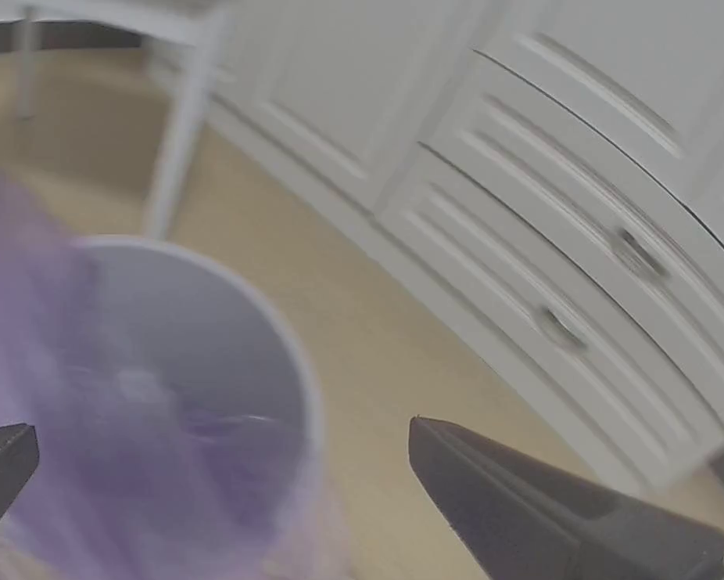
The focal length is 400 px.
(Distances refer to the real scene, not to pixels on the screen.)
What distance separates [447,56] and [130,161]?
0.615m

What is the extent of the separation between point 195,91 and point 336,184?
19.96 inches

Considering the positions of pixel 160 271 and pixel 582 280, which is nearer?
pixel 160 271

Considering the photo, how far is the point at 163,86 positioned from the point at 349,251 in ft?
2.283

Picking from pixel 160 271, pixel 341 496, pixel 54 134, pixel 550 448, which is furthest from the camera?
pixel 550 448

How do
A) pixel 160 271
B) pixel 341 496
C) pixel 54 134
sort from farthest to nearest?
pixel 54 134 → pixel 341 496 → pixel 160 271

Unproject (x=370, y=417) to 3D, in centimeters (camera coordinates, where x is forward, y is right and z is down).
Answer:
(60.0, 1.8, 18.3)

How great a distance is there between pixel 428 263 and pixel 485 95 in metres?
0.322

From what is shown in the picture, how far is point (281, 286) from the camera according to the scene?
2.221 ft

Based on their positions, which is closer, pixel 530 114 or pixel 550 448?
pixel 530 114

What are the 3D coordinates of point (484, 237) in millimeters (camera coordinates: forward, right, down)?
(740, 219, -87)

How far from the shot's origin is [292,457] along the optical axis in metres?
0.241

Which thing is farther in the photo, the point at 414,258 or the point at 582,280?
the point at 414,258

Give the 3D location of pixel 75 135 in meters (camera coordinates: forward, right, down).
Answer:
(0.628, -0.556, -0.305)

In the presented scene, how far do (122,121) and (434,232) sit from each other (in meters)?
0.707

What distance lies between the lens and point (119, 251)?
0.252 m

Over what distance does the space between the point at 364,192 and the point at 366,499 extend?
0.543 m

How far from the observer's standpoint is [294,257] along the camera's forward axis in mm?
743

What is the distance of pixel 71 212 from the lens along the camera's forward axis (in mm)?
512

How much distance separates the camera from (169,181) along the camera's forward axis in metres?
0.404

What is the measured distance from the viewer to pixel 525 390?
823 millimetres

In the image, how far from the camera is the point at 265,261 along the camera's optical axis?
0.694 m

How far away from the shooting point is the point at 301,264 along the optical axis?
742 millimetres
